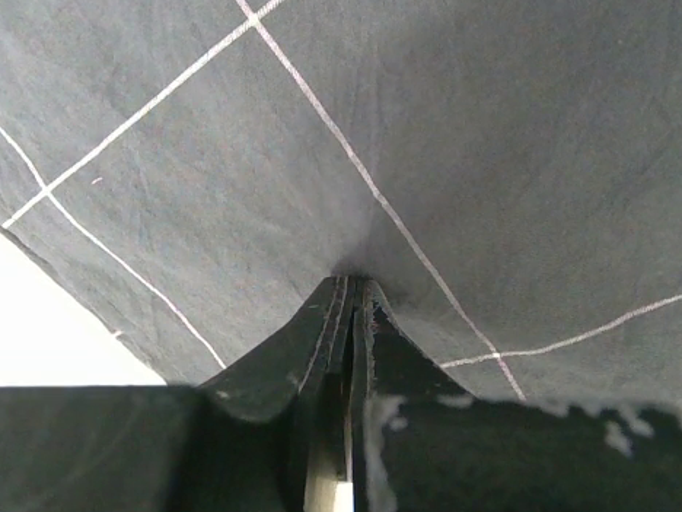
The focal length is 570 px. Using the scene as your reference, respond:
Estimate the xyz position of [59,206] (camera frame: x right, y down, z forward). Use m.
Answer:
(-0.082, -0.015, 0.169)

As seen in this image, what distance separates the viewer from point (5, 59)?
0.466 ft

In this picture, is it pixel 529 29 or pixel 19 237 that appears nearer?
pixel 529 29

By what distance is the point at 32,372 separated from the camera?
0.235m

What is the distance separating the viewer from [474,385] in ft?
0.533

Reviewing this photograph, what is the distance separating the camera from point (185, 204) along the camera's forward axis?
0.154 metres

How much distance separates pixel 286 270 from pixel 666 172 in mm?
93

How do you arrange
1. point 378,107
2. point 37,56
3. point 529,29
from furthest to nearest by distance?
point 37,56 → point 378,107 → point 529,29

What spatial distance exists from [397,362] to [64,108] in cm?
11.0

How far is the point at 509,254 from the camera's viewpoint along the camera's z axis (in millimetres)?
129

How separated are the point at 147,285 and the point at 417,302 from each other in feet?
0.279

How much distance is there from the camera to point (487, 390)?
0.162m

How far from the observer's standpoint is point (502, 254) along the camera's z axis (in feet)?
0.427

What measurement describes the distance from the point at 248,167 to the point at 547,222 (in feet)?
0.229

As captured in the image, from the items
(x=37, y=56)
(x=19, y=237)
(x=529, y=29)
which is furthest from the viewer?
(x=19, y=237)

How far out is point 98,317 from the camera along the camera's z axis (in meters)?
0.197

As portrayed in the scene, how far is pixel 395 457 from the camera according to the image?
3.2 cm

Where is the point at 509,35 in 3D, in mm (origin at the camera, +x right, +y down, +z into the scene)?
(29, -39, 97)

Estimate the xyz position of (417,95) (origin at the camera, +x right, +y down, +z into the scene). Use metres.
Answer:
(0.015, -0.032, 0.111)

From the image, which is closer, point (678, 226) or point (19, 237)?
point (678, 226)

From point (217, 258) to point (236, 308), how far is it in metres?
0.019

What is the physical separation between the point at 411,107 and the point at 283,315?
0.255ft

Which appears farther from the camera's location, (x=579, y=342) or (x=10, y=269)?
(x=10, y=269)
